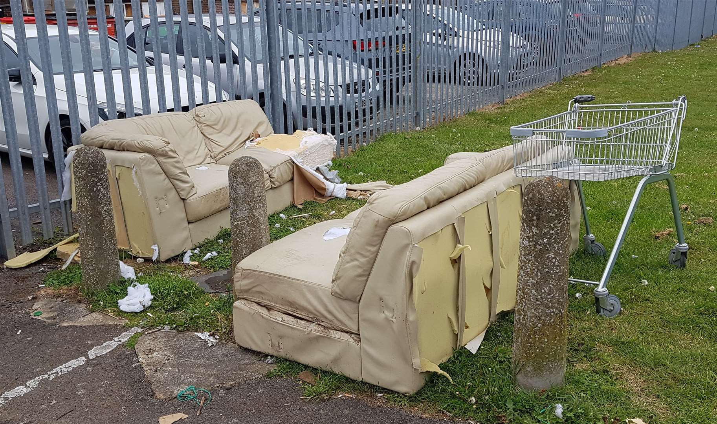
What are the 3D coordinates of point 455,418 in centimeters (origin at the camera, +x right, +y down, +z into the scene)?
(46, 99, 313)

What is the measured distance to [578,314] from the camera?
409 centimetres

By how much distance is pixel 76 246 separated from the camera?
544 centimetres

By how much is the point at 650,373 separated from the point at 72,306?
12.1 ft

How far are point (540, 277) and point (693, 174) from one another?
515 centimetres

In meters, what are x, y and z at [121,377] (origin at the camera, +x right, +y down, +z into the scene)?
(-1.31, 0.91, 3.60)

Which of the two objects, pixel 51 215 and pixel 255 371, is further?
pixel 51 215

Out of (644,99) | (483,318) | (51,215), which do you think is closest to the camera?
(483,318)

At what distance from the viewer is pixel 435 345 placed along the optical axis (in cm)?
331

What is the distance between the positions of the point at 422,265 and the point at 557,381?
895 mm

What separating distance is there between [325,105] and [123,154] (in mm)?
3703

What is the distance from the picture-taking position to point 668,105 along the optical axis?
37.8 ft

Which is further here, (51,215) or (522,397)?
(51,215)

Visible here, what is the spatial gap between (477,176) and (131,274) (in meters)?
2.68

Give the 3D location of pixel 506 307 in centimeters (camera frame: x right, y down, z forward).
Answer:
(91, 59, 401)

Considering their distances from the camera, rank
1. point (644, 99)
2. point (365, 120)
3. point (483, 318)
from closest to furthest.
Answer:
point (483, 318) → point (365, 120) → point (644, 99)

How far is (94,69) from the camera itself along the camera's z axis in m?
7.14

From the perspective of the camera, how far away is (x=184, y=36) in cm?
657

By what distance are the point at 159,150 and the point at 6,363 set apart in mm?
1983

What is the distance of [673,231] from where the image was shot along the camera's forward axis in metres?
5.43

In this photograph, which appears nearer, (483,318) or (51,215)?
(483,318)

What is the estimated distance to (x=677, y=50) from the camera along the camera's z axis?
20969 millimetres

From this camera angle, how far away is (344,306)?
332 centimetres
